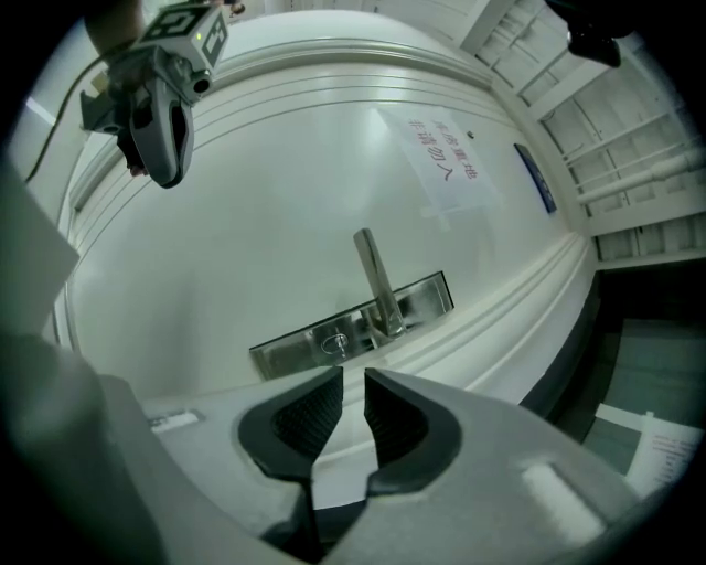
the spot at pixel (x=394, y=137) observed depth: 11 inches.
the spot at pixel (x=237, y=328) observed depth: 9 inches.
the spot at pixel (x=212, y=348) observed depth: 8 inches.
the spot at pixel (x=298, y=318) observed depth: 9 inches.
